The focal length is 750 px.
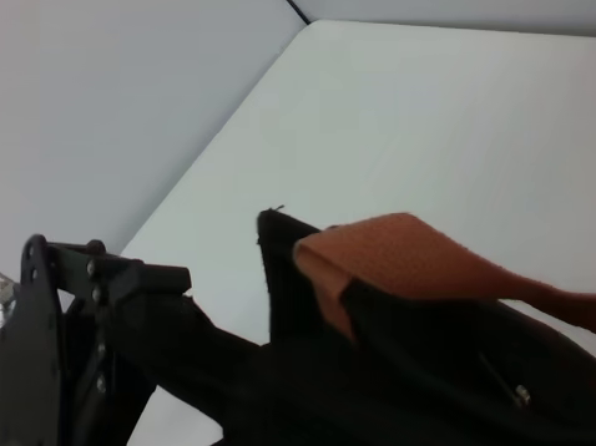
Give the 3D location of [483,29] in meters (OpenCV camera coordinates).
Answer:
(0.155, -0.163, 0.634)

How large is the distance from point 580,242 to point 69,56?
477 mm

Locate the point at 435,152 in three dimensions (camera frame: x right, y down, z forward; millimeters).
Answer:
(103, -53, 565)

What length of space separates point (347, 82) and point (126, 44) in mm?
215

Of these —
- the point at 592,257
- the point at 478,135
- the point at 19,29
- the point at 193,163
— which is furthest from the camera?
the point at 193,163

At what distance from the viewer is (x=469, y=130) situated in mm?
558

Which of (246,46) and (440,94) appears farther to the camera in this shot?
(246,46)

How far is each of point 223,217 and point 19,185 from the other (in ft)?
0.629

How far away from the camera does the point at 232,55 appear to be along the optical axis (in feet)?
2.601

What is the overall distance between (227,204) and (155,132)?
0.415 feet

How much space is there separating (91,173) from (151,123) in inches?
3.09

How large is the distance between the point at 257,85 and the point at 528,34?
0.315 meters

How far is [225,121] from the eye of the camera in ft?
2.661

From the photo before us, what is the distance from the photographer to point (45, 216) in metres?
0.723

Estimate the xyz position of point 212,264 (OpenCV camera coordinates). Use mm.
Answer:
(-75, 37, 660)

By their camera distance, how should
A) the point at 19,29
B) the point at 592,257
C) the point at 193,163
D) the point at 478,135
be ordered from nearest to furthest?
1. the point at 592,257
2. the point at 478,135
3. the point at 19,29
4. the point at 193,163

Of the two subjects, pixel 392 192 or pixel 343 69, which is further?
pixel 343 69

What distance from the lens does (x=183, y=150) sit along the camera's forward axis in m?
0.793

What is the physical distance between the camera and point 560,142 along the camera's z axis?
19.51 inches

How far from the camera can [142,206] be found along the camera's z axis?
784 mm

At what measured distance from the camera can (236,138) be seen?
0.767m

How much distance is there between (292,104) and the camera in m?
0.737

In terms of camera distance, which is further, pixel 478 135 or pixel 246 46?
pixel 246 46
